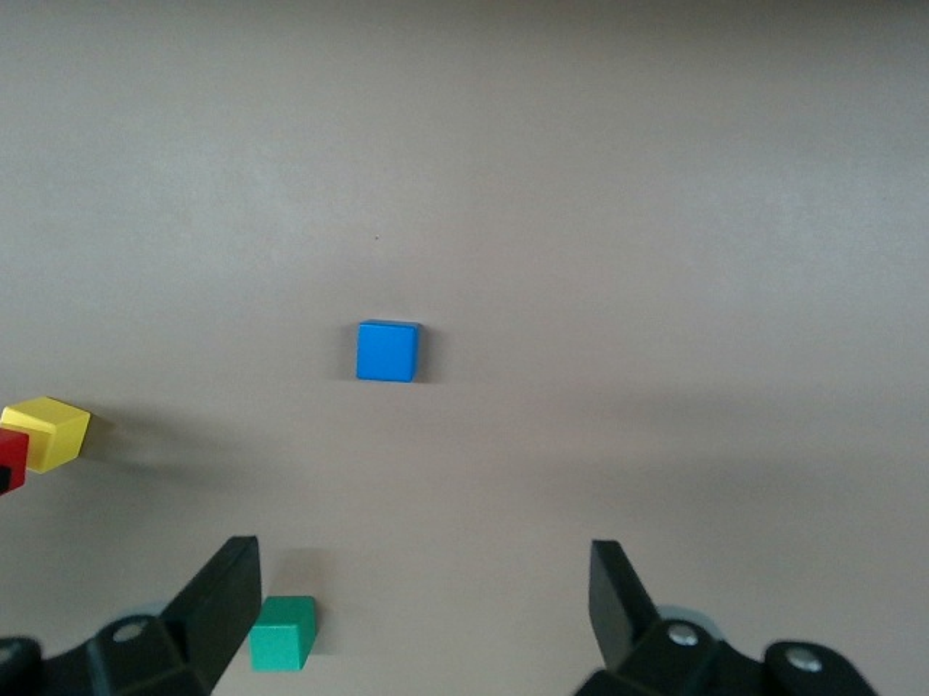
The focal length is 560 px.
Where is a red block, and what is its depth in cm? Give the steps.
Location: (15, 442)
Endpoints: (14, 431), (14, 489)
Size in the image = 489 − 431 = 58 px
Actual size ≈ 5.0 cm
Depth = focal length × actual size ÷ size in the image = 560 × 5.0 ÷ 58 = 48.3 cm
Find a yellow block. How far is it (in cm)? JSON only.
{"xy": [52, 424], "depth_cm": 50.3}
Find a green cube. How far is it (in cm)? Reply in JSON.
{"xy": [282, 637], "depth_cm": 52.8}
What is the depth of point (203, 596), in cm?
12.0
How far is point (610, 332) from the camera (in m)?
0.538
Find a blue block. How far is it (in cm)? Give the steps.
Location: (388, 344)
Endpoints: (357, 349), (418, 353)
Size in the image = √((418 − 357)² + (353 − 349)²) = 61 px
Actual size ≈ 5.3 cm
Depth = focal length × actual size ÷ size in the image = 560 × 5.3 ÷ 61 = 48.7 cm
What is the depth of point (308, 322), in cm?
53.9
